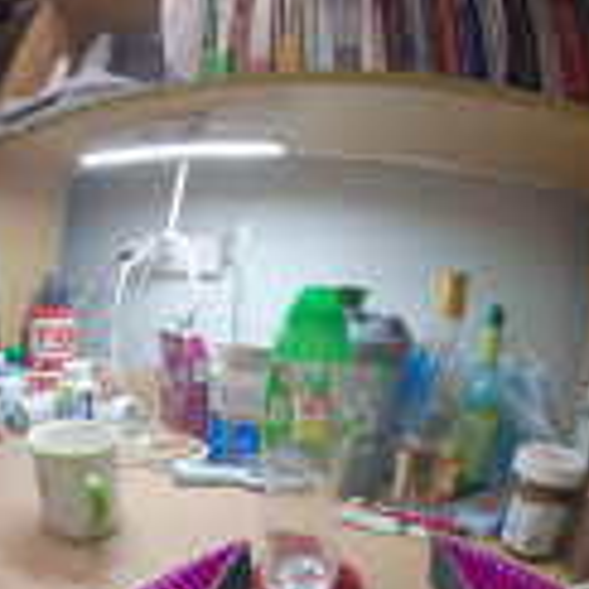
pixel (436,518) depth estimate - 39 cm
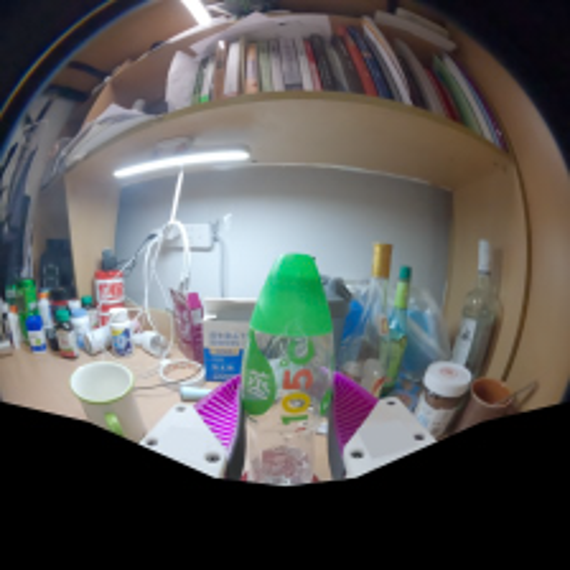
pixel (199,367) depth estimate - 41 cm
